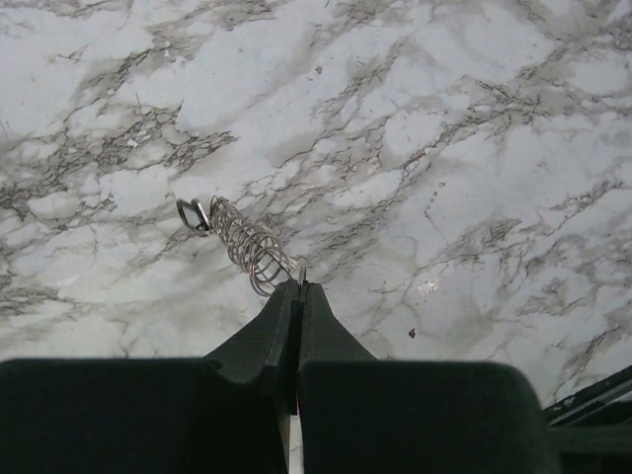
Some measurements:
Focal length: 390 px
Question: How do the surface at (60, 193) and the surface at (615, 26) compare, which is closer to the camera?
Answer: The surface at (60, 193), it seems.

Question: what is distance between the surface at (295, 442) and the surface at (63, 89)
(in inches)
Answer: It comes to 15.0 inches.

Question: How far into the scene is the surface at (295, 442), counting from the camera, in inches?
Answer: That's 2.4 inches.

Question: Of the two, the surface at (618, 138) and the surface at (63, 89), which one is farther back?
Answer: The surface at (618, 138) is further away.

Question: How far away from the viewer does the surface at (209, 289) sit, in inches?
Answer: Approximately 13.9 inches.

